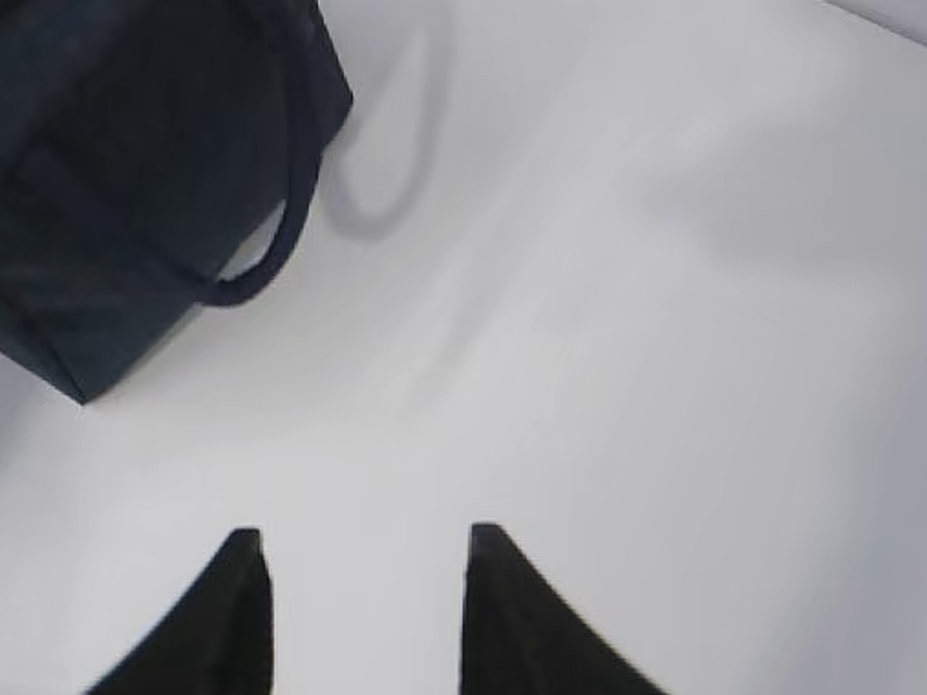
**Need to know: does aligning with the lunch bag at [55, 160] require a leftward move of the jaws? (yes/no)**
Yes.

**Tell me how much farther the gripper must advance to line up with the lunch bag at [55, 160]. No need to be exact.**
0.24m.

